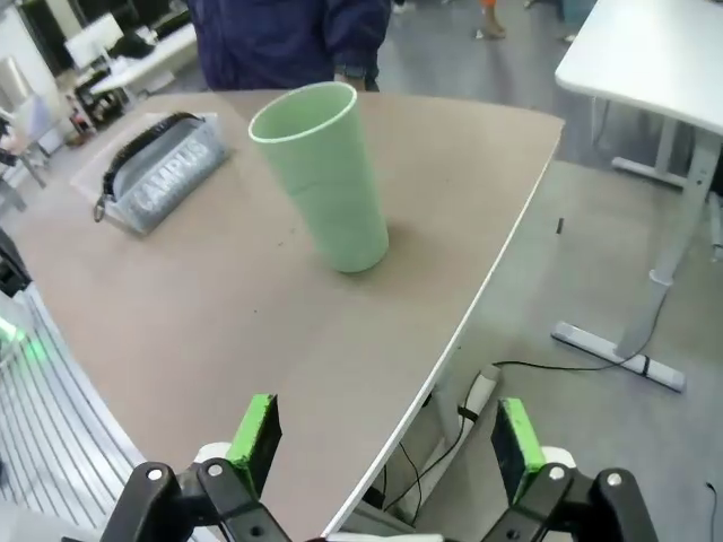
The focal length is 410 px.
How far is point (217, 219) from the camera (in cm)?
51.2
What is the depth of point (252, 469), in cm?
10.1
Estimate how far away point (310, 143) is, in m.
0.27
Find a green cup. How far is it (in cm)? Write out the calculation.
Position in the image: (353, 225)
Edges: (283, 189), (372, 169)
Apparent span = √((372 - 283)² + (189 - 169)²) = 91 px
Physical span ≈ 7.1 cm
Depth = focal length · physical span / apparent span = 410 · 7.1 / 91 = 32.0 cm
